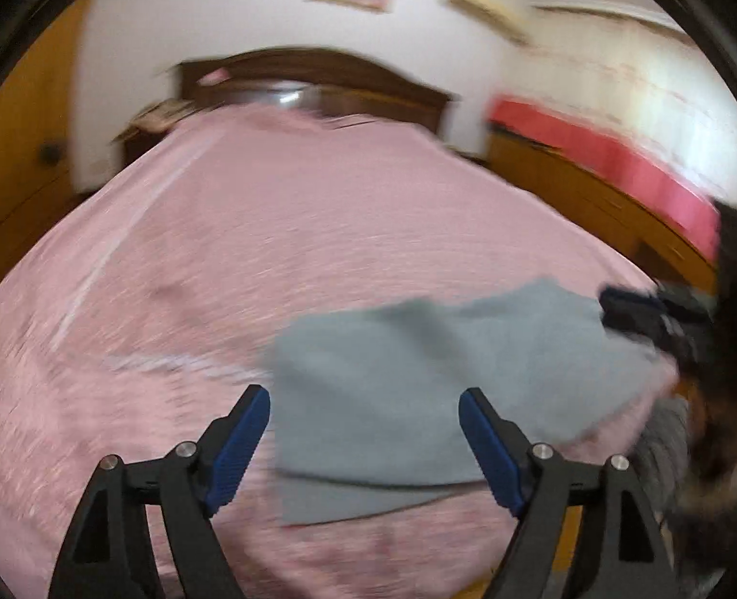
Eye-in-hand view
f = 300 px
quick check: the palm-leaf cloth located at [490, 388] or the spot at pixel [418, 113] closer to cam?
I'd need a view that shows the palm-leaf cloth, and this one doesn't.

